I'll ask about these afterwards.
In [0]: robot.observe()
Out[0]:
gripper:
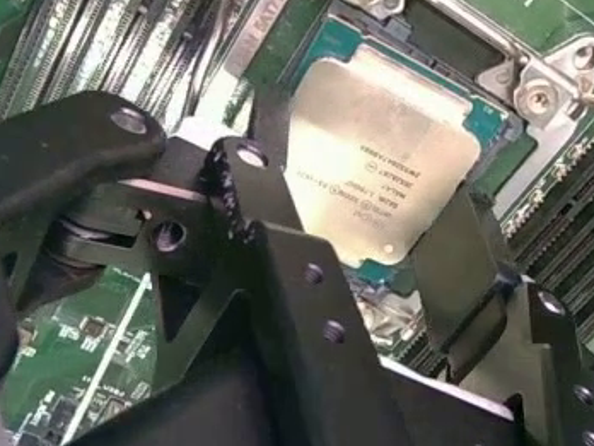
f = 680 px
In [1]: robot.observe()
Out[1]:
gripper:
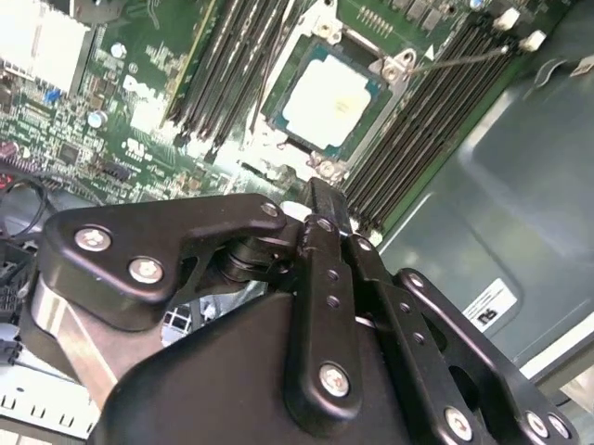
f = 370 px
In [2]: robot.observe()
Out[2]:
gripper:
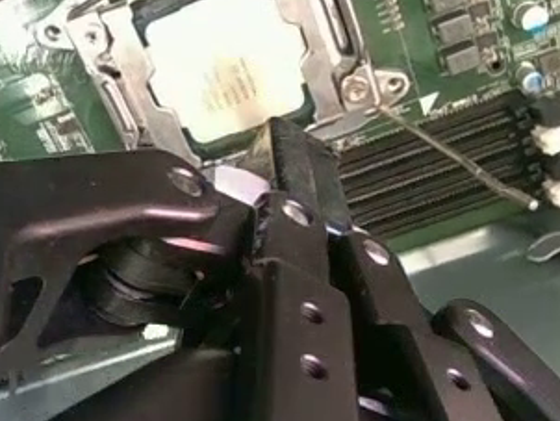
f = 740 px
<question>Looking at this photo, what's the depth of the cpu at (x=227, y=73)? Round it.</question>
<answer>9 inches</answer>
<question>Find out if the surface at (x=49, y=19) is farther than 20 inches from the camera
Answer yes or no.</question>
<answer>no</answer>
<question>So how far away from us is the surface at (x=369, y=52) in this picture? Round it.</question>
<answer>9 inches</answer>
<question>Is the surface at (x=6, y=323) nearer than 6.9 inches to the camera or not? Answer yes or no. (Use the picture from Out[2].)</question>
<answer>yes</answer>
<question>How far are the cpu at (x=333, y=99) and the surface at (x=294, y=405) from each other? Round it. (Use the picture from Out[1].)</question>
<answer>8 inches</answer>
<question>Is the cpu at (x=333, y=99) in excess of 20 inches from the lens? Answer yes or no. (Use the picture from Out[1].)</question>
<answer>no</answer>
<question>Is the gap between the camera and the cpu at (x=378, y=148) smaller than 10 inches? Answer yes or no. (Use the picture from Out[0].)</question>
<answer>yes</answer>
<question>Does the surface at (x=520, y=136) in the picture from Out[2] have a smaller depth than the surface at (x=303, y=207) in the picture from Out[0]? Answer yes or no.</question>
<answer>no</answer>
